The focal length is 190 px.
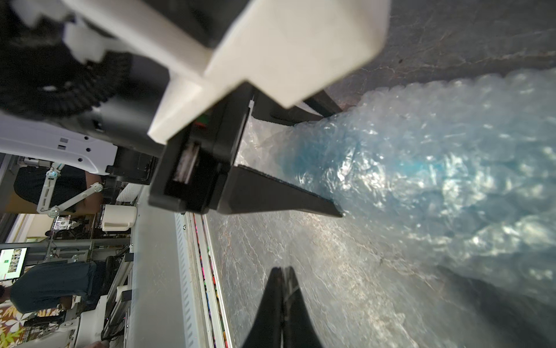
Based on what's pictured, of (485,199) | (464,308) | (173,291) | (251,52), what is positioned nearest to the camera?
(251,52)

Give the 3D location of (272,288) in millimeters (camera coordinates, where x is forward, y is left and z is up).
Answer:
(82, 3, -46)

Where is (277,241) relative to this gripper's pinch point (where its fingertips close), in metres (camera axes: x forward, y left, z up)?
(0.120, 0.002, -0.022)

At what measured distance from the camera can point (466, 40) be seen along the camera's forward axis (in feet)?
0.41

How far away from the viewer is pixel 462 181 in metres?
0.07

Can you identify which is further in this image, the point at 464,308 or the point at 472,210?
the point at 464,308

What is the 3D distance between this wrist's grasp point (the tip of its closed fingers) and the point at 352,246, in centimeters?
8.4

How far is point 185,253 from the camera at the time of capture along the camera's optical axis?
390mm

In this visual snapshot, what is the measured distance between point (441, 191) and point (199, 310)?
0.36 m

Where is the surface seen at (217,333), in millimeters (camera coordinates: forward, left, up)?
(269, 84, -209)

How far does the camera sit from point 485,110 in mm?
69

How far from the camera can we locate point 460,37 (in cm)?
12.8

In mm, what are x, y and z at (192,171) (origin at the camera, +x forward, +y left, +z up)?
(84, 37, 0)

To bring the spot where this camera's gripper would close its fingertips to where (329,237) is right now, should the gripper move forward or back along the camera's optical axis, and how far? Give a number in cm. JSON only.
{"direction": "forward", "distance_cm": 7.5}

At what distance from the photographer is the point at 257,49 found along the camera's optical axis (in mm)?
44

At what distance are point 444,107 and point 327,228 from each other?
0.400 ft

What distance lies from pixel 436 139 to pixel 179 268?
0.47m

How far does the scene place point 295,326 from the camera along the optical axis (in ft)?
0.20

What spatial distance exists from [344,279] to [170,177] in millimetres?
145

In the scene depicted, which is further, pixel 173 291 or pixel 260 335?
pixel 173 291

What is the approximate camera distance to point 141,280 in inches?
23.23

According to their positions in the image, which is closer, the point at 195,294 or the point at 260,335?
the point at 260,335

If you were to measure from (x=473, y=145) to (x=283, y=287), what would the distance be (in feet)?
0.28

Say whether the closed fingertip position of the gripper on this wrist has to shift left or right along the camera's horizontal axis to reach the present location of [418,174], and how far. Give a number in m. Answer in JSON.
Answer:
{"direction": "right", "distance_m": 0.056}

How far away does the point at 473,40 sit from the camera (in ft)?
0.40

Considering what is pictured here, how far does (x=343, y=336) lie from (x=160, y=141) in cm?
17.6

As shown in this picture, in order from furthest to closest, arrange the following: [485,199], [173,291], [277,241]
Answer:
1. [173,291]
2. [277,241]
3. [485,199]
